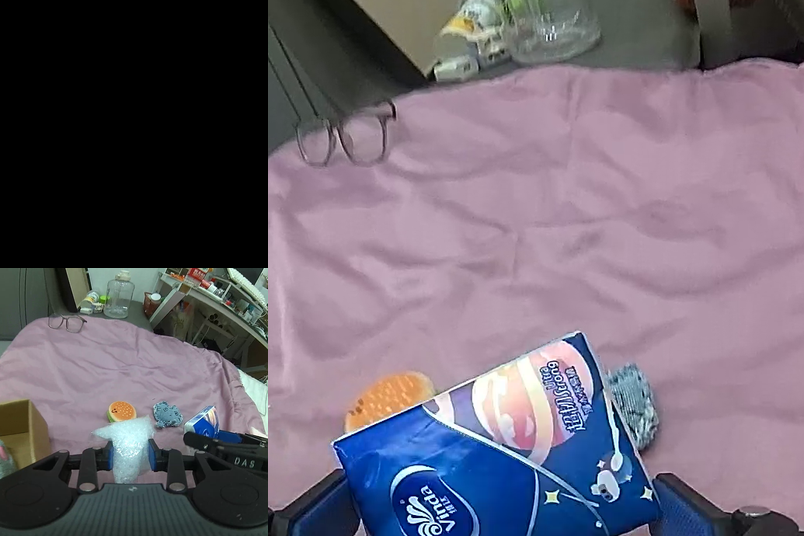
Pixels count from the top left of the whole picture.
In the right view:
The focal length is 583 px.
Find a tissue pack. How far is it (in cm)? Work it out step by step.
Position in the image: (498, 469)
Endpoints: (365, 534), (624, 422)
Apparent span = sqrt((624 - 365)^2 + (534 - 422)^2) = 282 px
True span: about 6.4 cm
Depth = focal length * true span / apparent span = 583 * 6.4 / 282 = 13.2 cm
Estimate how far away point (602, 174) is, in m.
0.394
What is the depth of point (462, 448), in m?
0.126
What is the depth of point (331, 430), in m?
0.325
